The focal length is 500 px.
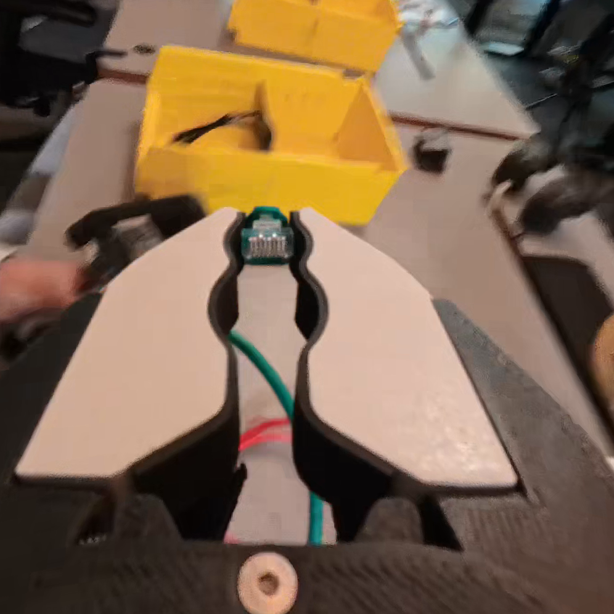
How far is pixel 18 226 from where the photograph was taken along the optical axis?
2.975 ft

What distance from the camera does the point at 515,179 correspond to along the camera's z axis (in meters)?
0.74

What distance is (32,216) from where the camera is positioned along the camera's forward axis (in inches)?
35.56

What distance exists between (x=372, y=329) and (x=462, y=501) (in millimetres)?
32

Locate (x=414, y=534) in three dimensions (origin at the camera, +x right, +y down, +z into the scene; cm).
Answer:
(1.2, 2.6, 6.4)

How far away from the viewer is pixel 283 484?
415 millimetres

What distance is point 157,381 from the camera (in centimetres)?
7.8

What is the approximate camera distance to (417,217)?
0.66 meters

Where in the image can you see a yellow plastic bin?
(267, 143)

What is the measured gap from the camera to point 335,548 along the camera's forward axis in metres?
0.06

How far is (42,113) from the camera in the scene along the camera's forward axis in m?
1.09

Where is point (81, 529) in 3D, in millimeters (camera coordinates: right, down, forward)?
(-27, 26, 61)
